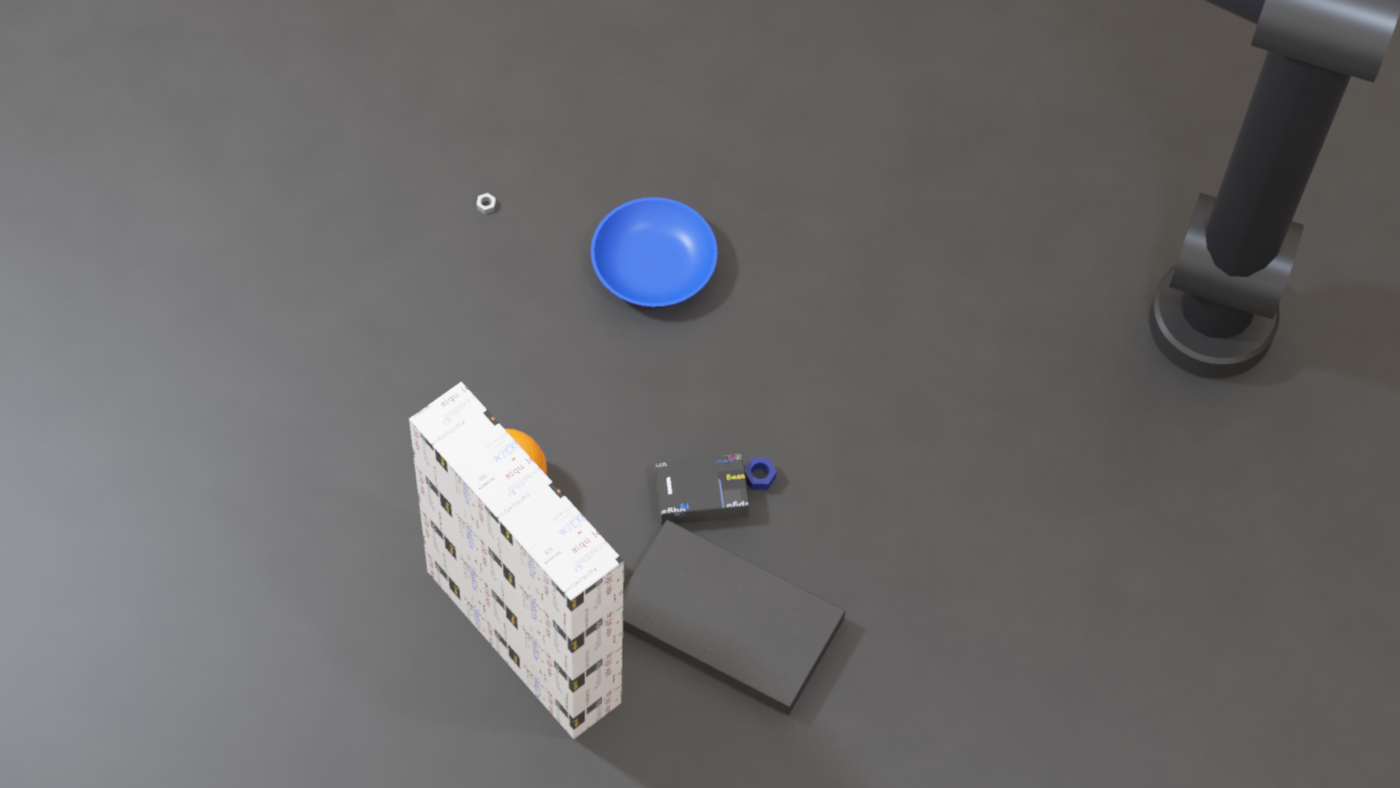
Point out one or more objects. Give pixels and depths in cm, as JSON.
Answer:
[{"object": "nut", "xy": [486, 208], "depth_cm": 283.3}]

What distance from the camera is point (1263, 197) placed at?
98.76 inches

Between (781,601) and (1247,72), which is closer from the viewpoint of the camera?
(781,601)

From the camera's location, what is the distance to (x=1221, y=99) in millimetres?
2926

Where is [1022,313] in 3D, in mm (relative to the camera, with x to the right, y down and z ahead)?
(301, -75, 2807)

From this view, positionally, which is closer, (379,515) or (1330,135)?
(379,515)

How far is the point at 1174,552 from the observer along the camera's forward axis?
2.696 metres

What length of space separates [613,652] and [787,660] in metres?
0.188

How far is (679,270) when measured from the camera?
281.3 centimetres

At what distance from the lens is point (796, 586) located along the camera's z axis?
2.646 m

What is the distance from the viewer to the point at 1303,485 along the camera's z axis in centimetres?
273.1

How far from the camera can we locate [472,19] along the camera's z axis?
2944 mm

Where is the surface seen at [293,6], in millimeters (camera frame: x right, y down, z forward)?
(-398, -380, 2945)

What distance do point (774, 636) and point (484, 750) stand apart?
0.887 feet

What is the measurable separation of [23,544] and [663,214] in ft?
2.172

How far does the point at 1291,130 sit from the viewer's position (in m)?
2.394

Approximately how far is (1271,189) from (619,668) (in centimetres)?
67.6

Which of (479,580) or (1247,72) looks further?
(1247,72)
